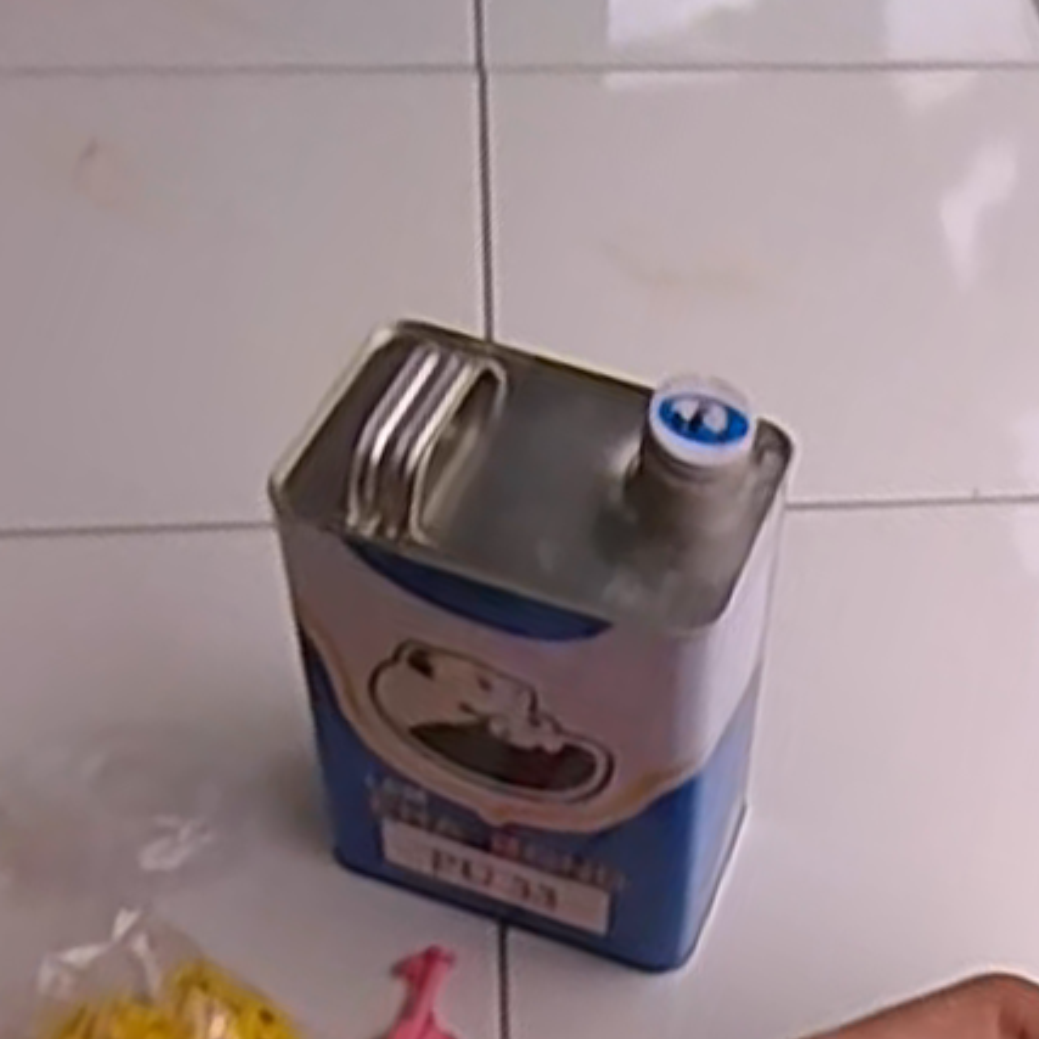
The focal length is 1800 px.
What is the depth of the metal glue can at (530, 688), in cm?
71.7
